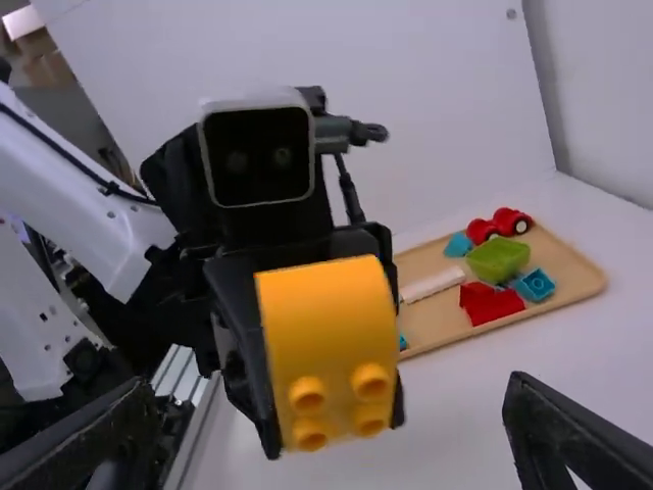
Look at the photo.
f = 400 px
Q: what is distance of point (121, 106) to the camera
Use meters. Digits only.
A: 0.758
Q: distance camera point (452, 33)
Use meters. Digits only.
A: 0.717
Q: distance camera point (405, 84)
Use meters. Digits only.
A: 0.749
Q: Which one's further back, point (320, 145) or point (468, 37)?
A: point (468, 37)
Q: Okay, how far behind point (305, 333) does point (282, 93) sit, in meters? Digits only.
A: 0.060
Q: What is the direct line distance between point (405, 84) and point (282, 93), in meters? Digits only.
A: 0.668
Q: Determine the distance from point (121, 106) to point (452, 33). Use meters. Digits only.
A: 0.631
